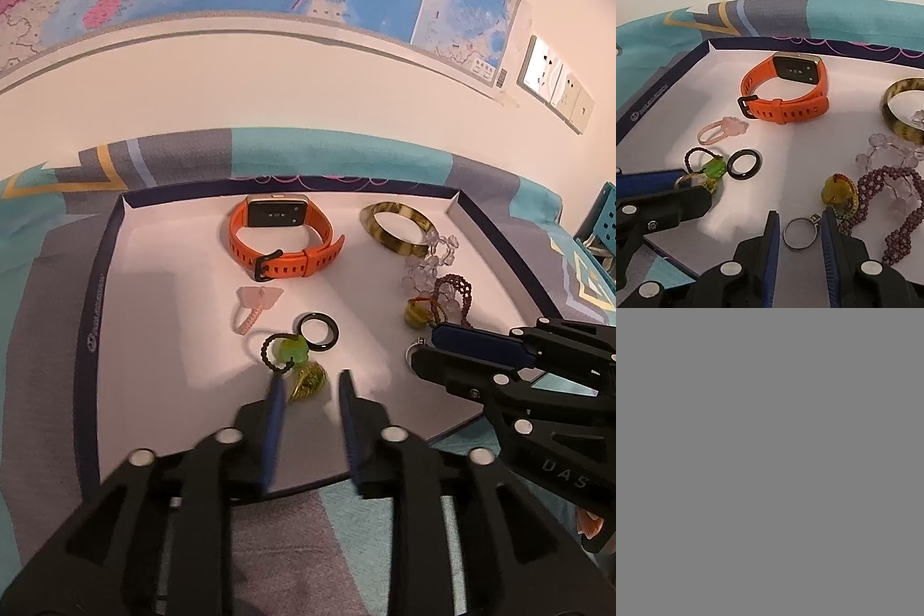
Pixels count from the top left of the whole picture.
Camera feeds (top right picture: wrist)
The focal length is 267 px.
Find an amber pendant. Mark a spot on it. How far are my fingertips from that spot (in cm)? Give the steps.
Where the fingertips would meet: at (801, 226), depth ≈ 12.9 cm
Amber pendant: at (837, 192), depth ≈ 13.4 cm
Ahead = object depth - fingertip depth = 13.4 - 12.9 = 0.5 cm
Right of the fingertips ≈ 1.8 cm
Down from the fingertips ≈ -1.6 cm
Straight-line distance = sqrt(ahead^2 + right^2 + down^2) = sqrt(0.5^2 + 1.8^2 + (-1.6)^2) = 2.5 cm
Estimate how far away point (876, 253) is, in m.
0.119
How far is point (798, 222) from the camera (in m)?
0.137
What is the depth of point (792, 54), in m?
0.200
